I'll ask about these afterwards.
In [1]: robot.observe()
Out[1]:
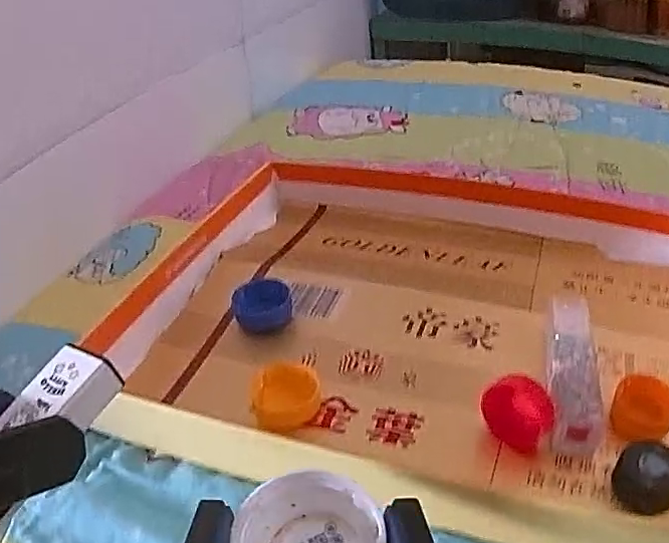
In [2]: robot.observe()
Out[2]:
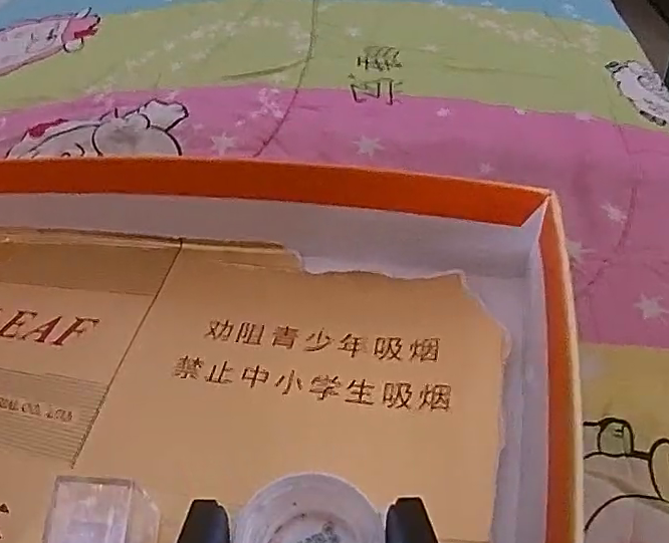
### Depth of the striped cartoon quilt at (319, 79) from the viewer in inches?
11.0 inches

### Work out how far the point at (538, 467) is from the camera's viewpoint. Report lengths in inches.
4.9 inches

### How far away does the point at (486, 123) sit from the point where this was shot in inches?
9.8 inches

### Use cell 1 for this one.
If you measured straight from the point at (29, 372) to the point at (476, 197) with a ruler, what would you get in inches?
11.1 inches

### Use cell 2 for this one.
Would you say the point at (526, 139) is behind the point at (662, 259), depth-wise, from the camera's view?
yes

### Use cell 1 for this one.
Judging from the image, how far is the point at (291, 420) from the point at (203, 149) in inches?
14.9 inches

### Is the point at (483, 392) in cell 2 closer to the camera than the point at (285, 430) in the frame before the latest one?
yes

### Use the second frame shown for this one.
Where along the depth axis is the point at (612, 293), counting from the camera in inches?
7.1 inches

